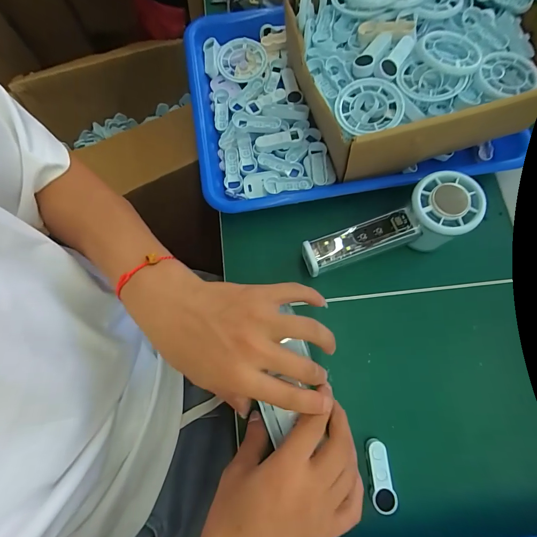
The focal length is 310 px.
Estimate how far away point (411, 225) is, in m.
0.257
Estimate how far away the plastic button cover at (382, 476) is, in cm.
24.7
